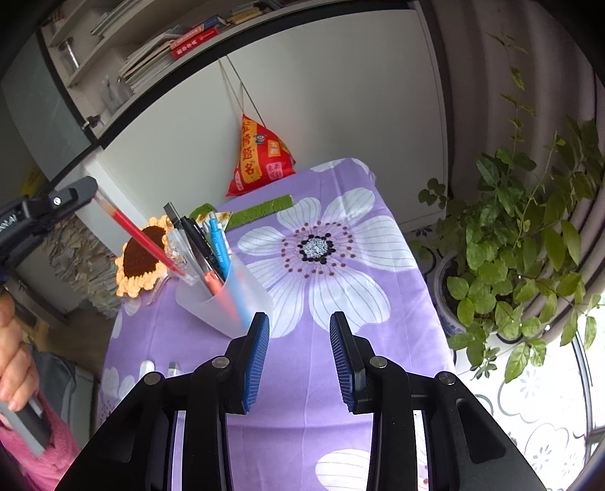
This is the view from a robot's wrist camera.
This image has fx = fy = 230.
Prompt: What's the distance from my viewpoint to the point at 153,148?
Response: Maybe 53.5 cm.

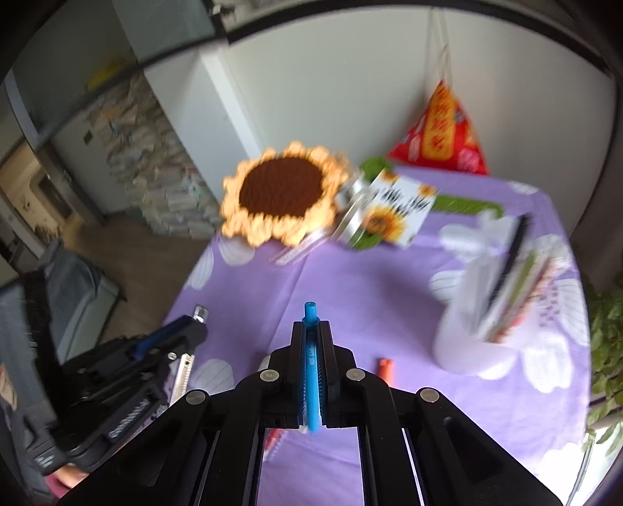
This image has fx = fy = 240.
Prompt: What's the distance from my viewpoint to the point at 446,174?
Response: Maybe 33.1 cm.

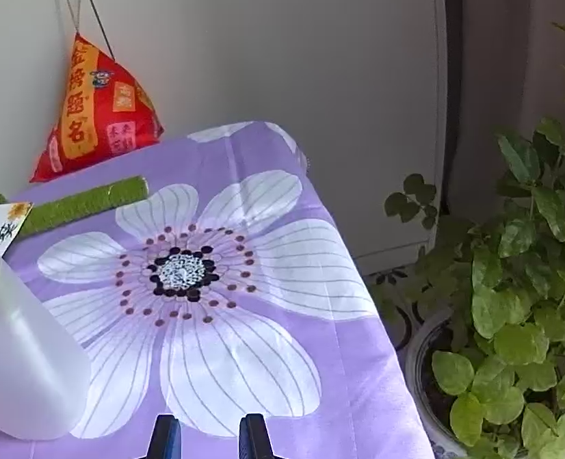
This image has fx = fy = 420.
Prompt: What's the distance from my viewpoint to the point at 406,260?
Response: Maybe 94.0 cm.

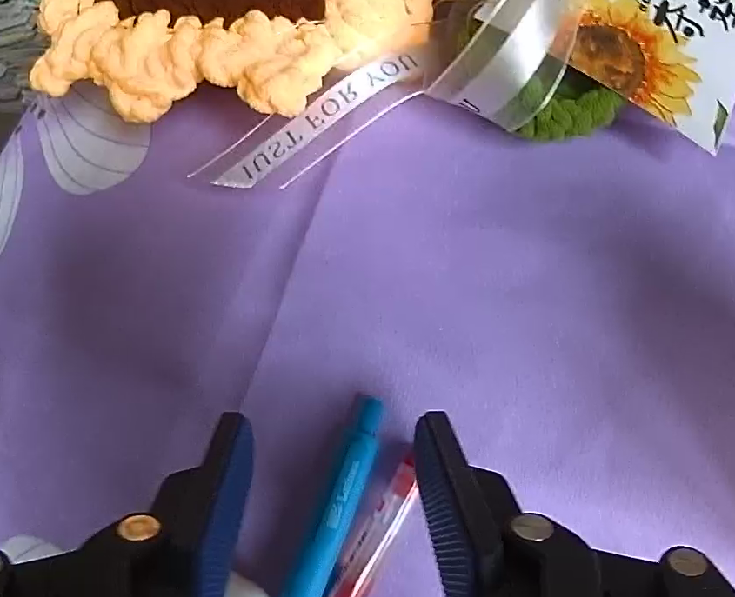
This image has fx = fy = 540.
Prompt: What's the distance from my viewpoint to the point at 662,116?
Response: Maybe 13.9 cm.

